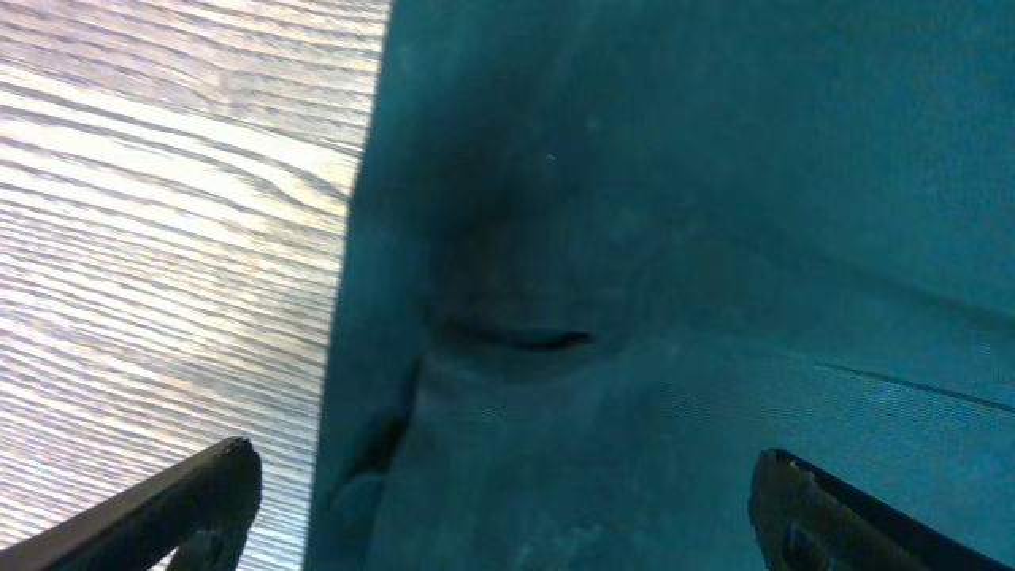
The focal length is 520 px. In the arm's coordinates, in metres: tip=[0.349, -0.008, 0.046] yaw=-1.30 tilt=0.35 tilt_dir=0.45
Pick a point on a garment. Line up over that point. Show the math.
Garment: pixel (677, 276)
Where the gripper would land: (518, 380)
Gap right in the picture ~ 0.043 m
Gap up in the picture ~ 0.031 m
Picture right, in the arm's axes = (cos(yaw), sin(yaw)) = (cos(-1.30), sin(-1.30)) = (0.267, -0.964)
Picture up, in the arm's axes = (-sin(yaw), cos(yaw)) = (0.964, 0.267)
Move = gap right * picture right + gap up * picture up = 0.043 * (0.267, -0.964) + 0.031 * (0.964, 0.267) = (0.041, -0.033) m
Goal = tip + move = (0.349, -0.008) + (0.041, -0.033) = (0.390, -0.041) m
Length of the move = sqrt(0.041**2 + (-0.033)**2) = 0.053 m
Lined up before the move (within 0.02 m)? 0.053 >= 0.02, so no
